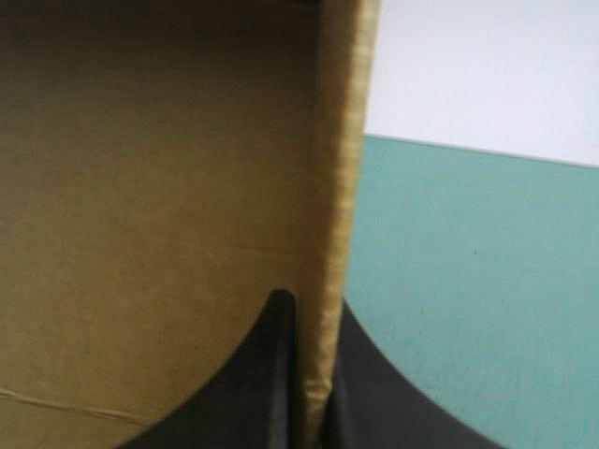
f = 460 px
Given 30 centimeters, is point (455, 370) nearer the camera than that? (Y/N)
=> N
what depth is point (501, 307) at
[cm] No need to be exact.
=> 44 centimeters
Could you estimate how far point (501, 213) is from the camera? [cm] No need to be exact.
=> 49 centimeters
